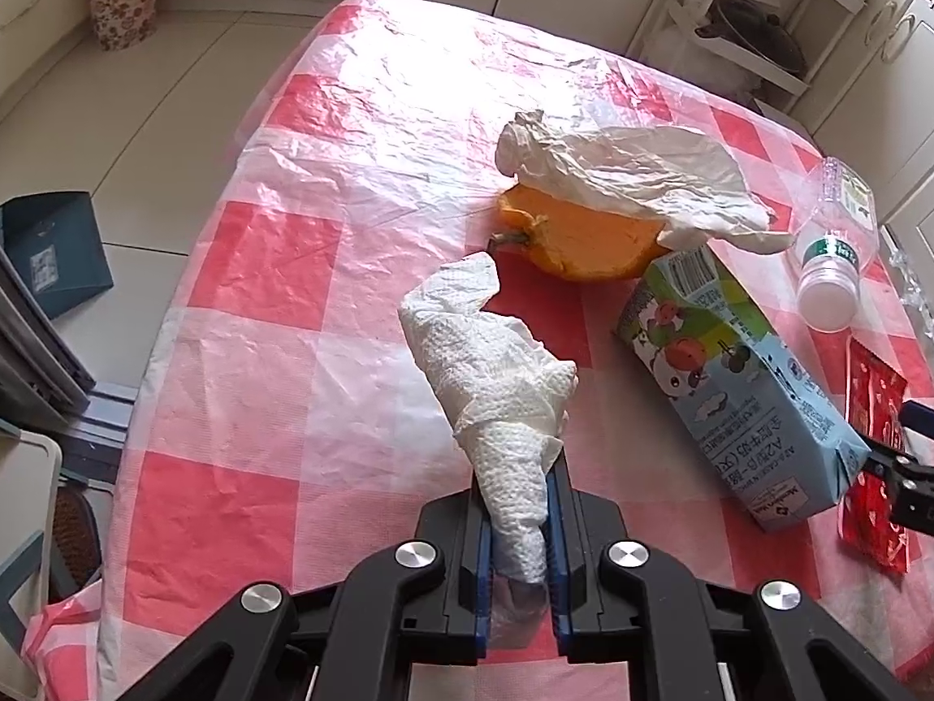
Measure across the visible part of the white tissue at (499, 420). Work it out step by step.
True size ≈ 3.1 cm
Opposite edges: (455, 438), (572, 392)
Size in the image = √((572 − 455)² + (438 − 392)²) = 126 px
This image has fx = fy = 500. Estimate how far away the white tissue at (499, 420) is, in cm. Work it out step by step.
Distance from the camera = focal length × true size / size in the image = 500 × 3.1 / 126 = 12.3 cm
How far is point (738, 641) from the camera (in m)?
0.062
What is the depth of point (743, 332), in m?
0.187
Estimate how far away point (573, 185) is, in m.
0.201
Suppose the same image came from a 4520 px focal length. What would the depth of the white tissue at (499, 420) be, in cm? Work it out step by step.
Distance from the camera = focal length × true size / size in the image = 4520 × 3.1 / 126 = 111.2 cm
